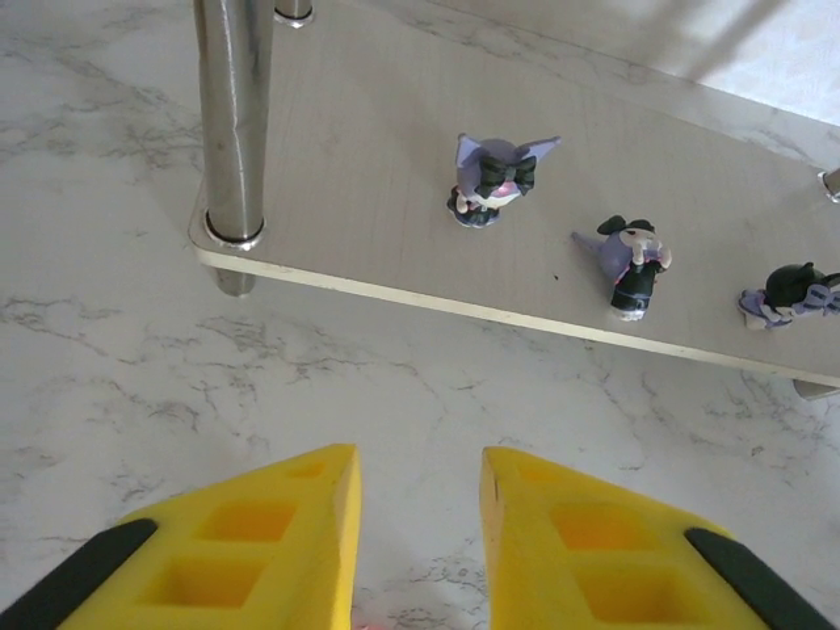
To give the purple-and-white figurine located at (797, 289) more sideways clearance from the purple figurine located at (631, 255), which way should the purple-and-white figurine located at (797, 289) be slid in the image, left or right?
right
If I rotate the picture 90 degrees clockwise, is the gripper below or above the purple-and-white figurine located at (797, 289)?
above
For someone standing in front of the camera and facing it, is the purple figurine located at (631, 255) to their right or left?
left
